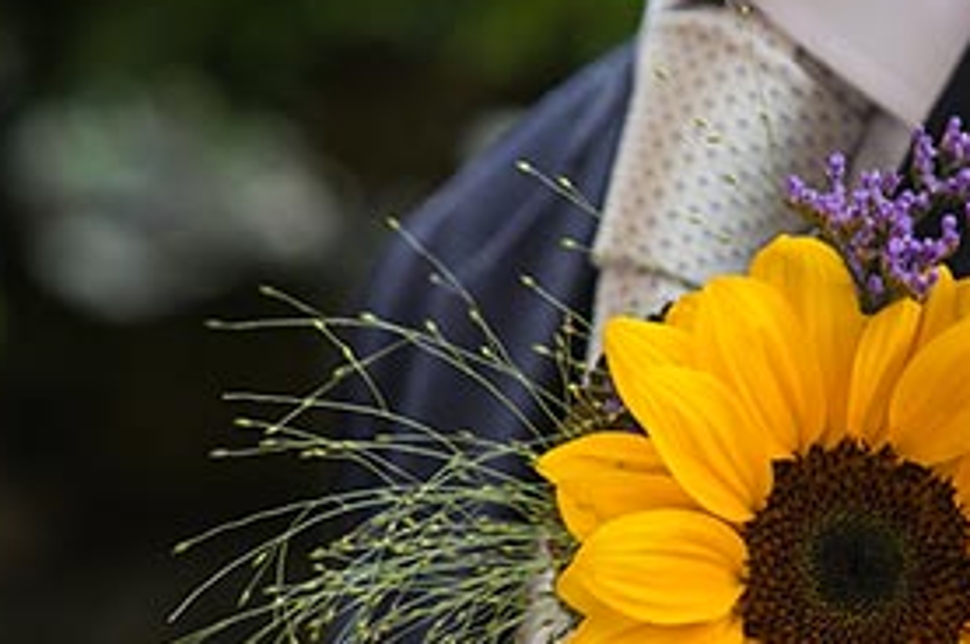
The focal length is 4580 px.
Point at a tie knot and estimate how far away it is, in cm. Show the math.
Pixel: (716, 148)
Edges: (597, 323), (782, 36)
Apparent size = √((782 − 597)² + (323 − 36)²) = 341 px
Real size ≈ 6.9 cm
Depth = focal length × real size ÷ apparent size = 4580 × 6.9 ÷ 341 = 92.7 cm
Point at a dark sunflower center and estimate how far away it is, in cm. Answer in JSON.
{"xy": [859, 568], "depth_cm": 73.7}
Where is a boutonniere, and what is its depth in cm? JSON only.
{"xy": [793, 551], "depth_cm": 73.4}
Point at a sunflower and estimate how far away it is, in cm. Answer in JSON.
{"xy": [856, 568], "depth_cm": 73.6}
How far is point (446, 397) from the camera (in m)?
1.021
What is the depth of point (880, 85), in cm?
90.7
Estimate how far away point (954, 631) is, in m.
0.739
